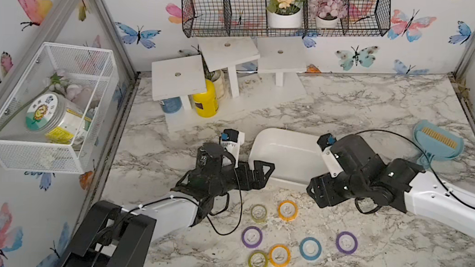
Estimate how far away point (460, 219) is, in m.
0.50
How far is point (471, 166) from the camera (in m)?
1.00
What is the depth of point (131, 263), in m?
0.45
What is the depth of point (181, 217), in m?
0.62
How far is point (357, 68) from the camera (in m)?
1.25
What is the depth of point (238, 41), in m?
1.00
